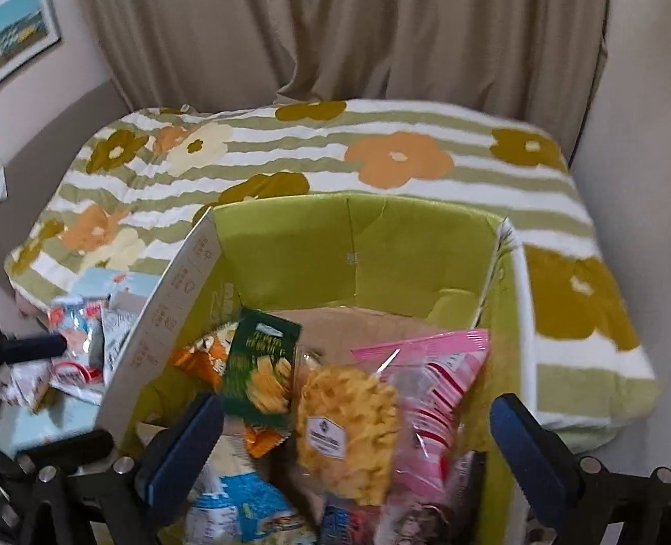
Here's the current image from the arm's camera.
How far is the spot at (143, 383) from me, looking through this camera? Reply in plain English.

The spot at (143, 383) appears at a camera distance of 0.192 meters.

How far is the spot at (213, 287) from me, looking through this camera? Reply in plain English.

The spot at (213, 287) appears at a camera distance of 0.271 meters.

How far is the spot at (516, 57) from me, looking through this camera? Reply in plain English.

The spot at (516, 57) appears at a camera distance of 0.828 meters.

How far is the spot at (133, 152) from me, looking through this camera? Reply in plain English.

The spot at (133, 152) appears at a camera distance of 1.066 meters.

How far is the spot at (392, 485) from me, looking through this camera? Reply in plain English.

The spot at (392, 485) appears at a camera distance of 0.142 meters.

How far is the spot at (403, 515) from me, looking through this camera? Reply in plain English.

The spot at (403, 515) appears at a camera distance of 0.129 meters.

